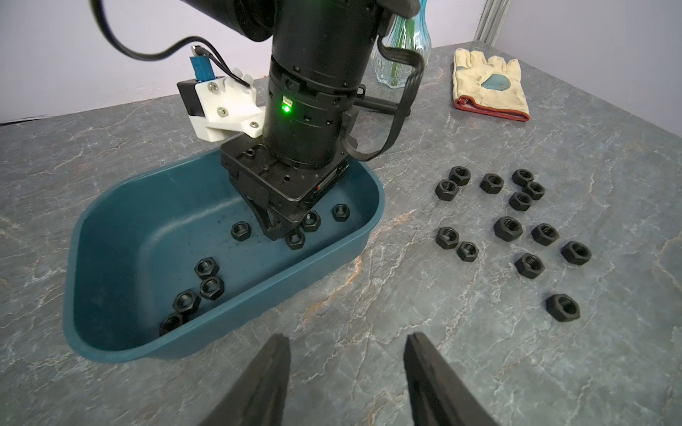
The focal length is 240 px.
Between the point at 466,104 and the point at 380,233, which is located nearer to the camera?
the point at 380,233

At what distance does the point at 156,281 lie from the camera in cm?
23.3

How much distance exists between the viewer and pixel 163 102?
42.9 centimetres

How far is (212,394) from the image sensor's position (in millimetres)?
183

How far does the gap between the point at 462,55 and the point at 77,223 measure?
0.695 meters

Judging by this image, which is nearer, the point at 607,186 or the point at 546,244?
the point at 546,244

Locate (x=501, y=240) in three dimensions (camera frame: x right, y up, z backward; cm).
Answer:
(17.9, -3.3, -27.2)

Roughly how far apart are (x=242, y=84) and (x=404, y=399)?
25.7cm

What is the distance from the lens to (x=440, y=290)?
0.236m

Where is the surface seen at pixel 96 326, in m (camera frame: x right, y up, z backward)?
(-0.169, -0.075, -0.163)

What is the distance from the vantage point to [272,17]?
12.6 cm

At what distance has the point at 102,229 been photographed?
21.0 cm

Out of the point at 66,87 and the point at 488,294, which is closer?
the point at 488,294

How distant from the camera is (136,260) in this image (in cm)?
23.9

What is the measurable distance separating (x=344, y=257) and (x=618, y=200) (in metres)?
0.376

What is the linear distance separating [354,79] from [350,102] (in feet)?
0.049

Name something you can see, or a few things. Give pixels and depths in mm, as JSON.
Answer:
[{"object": "table", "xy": [479, 354], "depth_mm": 203}, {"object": "dozen-odd nuts", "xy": [508, 228], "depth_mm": 279}]

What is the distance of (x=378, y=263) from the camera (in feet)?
0.826
